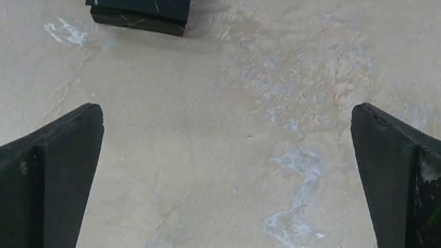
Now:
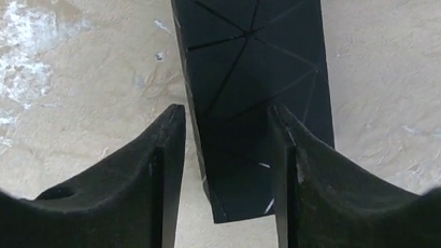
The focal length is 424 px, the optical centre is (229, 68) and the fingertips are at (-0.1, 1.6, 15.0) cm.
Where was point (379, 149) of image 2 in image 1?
[301, 27]
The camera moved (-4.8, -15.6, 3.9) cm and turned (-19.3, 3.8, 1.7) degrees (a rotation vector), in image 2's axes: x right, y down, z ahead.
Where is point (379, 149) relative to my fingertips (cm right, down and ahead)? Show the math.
Match in image 1: (301, 27)
Lens distortion: small
Corrected for the turn = (301, 27) rotated by (19.3, -3.8, -1.7) degrees = (274, -129)
Parallax in y = -129 - 149 = -278 px
Pixels from centre = -129 - 68 = -197 px
Depth = (focal length · move down - pixels from centre · move ahead) / parallax = (424 · (-15.6) - (-197) · 3.9) / (-278) = (-6614.4 - (-768.3)) / (-278) = -5846.1 / (-278) = 21.0 cm
Right of the camera = (x - centre x) · depth / focal length = (379 - 229) · 21.0 / 424 = 7.4 cm
Down from the camera = (y - centre y) · depth / focal length = (149 - 68) · 21.0 / 424 = 4.0 cm
Offset = (right, down, depth) - fingertips = (7.4, 4.0, 21.0) - (-0.1, 1.6, 15.0) = (7.5, 2.4, 6.0) cm
Would the fingertips close on that exact spot? no
